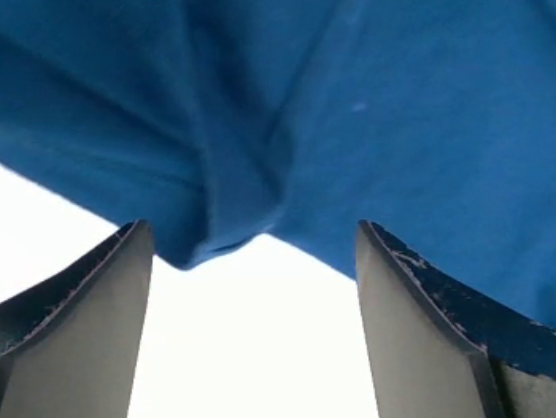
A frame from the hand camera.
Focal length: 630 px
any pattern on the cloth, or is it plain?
mostly plain, no printed pattern

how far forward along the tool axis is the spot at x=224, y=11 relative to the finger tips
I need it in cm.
6.8 cm

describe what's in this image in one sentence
A piece of cloth with some folds lies on a bright white surface, with two gripper fingers reaching in from the bottom of the view.

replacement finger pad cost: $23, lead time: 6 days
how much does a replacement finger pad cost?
$23

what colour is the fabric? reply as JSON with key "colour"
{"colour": "blue"}

